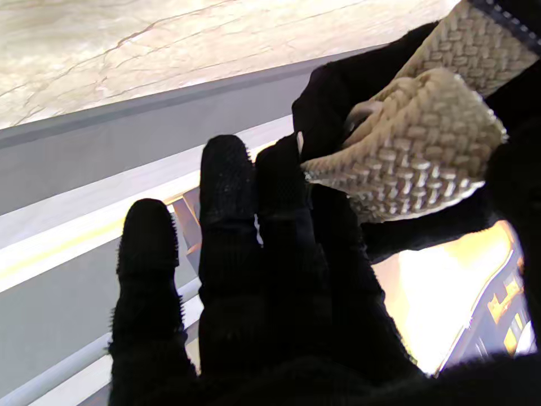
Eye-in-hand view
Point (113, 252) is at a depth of 0.360 metres.
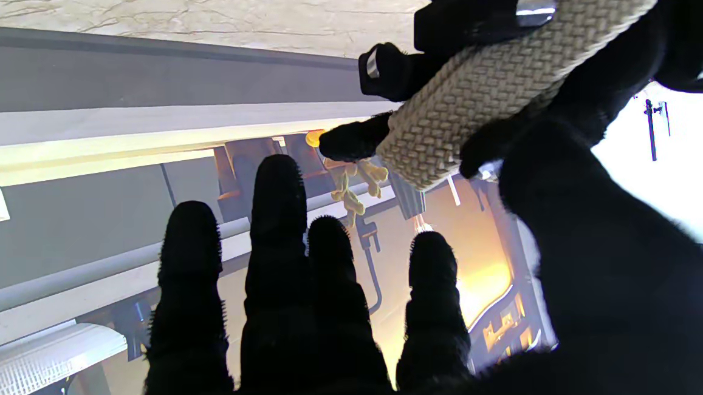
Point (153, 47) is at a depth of 0.395 metres.
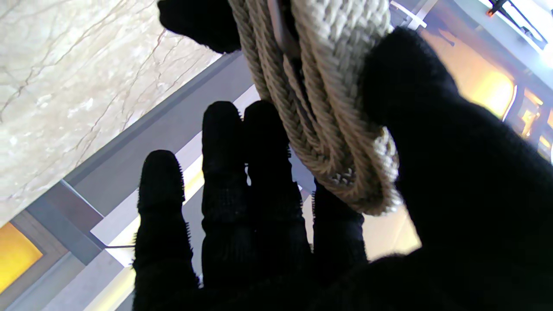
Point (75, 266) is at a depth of 0.303 metres.
